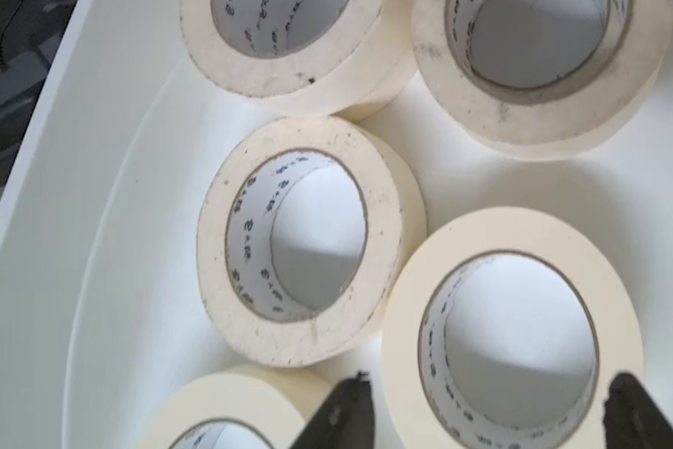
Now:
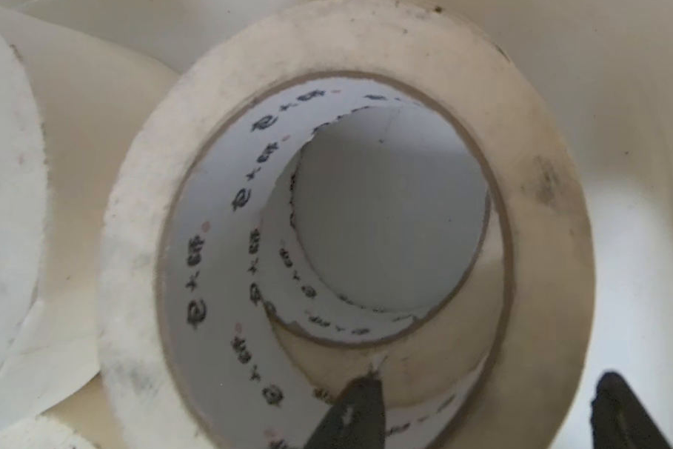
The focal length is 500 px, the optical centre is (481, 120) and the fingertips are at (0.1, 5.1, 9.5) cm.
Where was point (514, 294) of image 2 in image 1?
[632, 17]
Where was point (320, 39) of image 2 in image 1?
out of view
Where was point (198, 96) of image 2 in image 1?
out of view
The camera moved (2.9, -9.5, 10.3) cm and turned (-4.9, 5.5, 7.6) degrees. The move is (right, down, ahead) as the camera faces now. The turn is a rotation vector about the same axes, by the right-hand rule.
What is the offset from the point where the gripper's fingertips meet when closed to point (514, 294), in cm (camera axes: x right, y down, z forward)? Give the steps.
Same point in image 1: (632, 17)
Lens distortion: small, but non-square pixels can throw off triangulation
Estimated depth ≈ 10.0 cm
Right of the camera ≈ 0.7 cm
Down from the camera ≈ 3.2 cm
From the fingertips = (right, down, depth) - fingertips = (0.7, 3.2, 10.0) - (0.1, 5.1, 9.5) = (0.6, -1.9, 0.5) cm
Between the fingers? maybe
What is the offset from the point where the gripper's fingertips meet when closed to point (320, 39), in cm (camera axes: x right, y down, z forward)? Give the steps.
Same point in image 1: out of view, so can't triangulate
Estimated depth ≈ 11.4 cm
Right of the camera = (x - centre x) · depth / focal length = (320 - 481) · 11.4 / 500 = -3.7 cm
Down from the camera = (y - centre y) · depth / focal length = (39 - 120) · 11.4 / 500 = -1.8 cm
From the fingertips = (right, down, depth) - fingertips = (-3.7, -1.8, 11.4) - (0.1, 5.1, 9.5) = (-3.8, -6.9, 1.9) cm
Between the fingers? no
